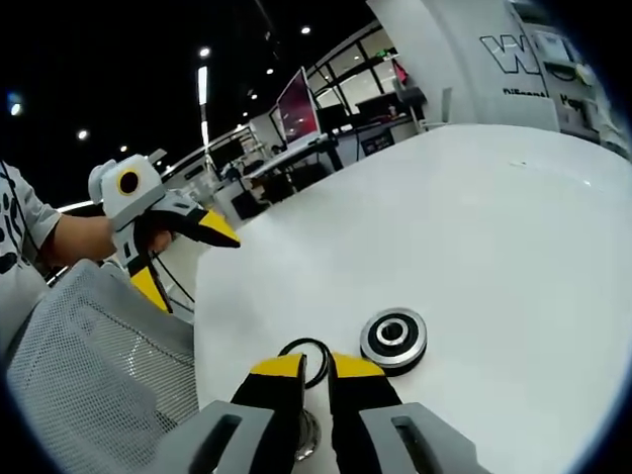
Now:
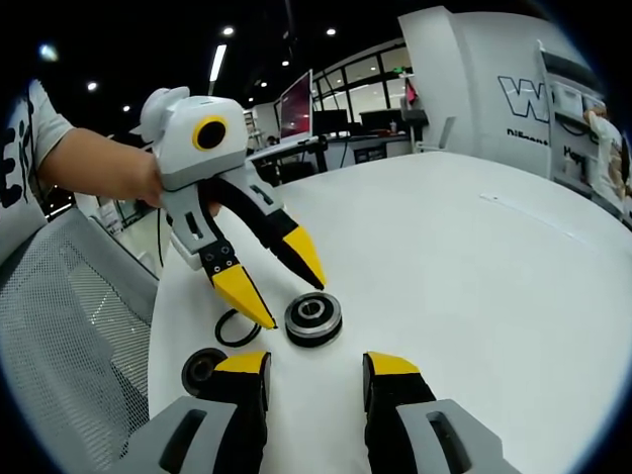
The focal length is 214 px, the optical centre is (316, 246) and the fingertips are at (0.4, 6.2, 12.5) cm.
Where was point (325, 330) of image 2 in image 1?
[413, 356]
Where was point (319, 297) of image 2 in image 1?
[398, 316]
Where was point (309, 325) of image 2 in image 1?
[393, 354]
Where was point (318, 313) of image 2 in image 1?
[401, 338]
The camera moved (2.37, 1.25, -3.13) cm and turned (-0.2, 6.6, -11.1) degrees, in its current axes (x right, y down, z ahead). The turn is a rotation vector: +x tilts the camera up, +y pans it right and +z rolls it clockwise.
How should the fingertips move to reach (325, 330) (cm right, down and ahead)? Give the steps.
Match in image 1: (413, 356)
Lens distortion: too large to triangulate
Estimated depth ≈ 13.6 cm
Right of the camera ≈ 0.6 cm
Down from the camera ≈ 5.6 cm
From the fingertips = (right, down, depth) − fingertips = (0.6, 5.6, 13.6) − (0.4, 6.2, 12.5) = (0.2, -0.6, 1.1) cm
Between the fingers? maybe
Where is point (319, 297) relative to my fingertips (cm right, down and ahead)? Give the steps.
Match in image 1: (398, 316)
Lens distortion: too large to triangulate
Estimated depth ≈ 16.1 cm
Right of the camera = (x − centre x) × depth / focal length = (319 − 316) × 16.1 / 214 = 0.2 cm
Down from the camera = (y − centre y) × depth / focal length = (297 − 246) × 16.1 / 214 = 3.8 cm
From the fingertips = (right, down, depth) − fingertips = (0.2, 3.8, 16.1) − (0.4, 6.2, 12.5) = (-0.2, -2.4, 3.6) cm
Between the fingers? no
